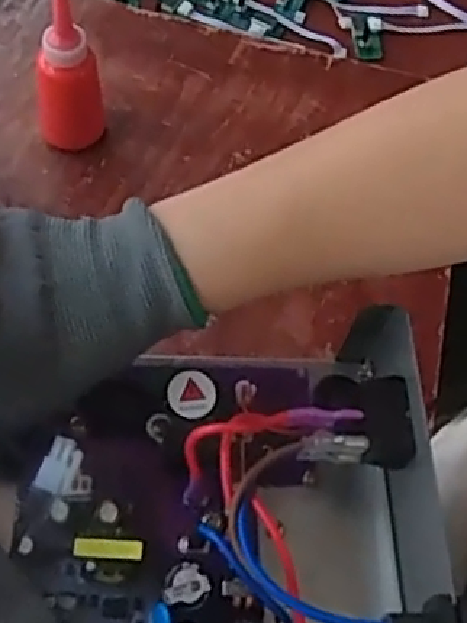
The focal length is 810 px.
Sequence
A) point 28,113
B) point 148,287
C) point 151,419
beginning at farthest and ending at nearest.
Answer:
1. point 28,113
2. point 151,419
3. point 148,287

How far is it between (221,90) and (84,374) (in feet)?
1.215

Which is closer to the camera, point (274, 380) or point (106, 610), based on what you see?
point (106, 610)

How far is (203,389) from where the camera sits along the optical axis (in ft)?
1.145

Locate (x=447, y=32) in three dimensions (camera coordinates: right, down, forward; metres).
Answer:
(0.219, -0.285, 0.805)

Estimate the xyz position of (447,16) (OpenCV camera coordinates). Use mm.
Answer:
(222, -304, 812)

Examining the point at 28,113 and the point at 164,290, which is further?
the point at 28,113

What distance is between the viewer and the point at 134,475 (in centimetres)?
35.2

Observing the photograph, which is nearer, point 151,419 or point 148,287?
point 148,287

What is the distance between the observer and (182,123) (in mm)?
613

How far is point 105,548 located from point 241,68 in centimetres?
43.5

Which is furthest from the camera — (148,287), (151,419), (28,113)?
(28,113)

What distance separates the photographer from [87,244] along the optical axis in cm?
32.6

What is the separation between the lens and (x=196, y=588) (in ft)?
1.023

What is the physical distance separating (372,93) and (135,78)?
0.192m

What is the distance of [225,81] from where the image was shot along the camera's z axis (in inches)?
25.02

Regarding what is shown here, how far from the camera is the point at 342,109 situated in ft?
2.082

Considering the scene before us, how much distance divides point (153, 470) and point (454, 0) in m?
0.667

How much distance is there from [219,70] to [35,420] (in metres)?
0.397

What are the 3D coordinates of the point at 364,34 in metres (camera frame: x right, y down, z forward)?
(0.132, -0.278, 0.786)

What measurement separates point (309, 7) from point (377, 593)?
23.66 inches

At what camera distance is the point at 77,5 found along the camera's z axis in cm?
64.0

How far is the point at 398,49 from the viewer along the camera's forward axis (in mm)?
793
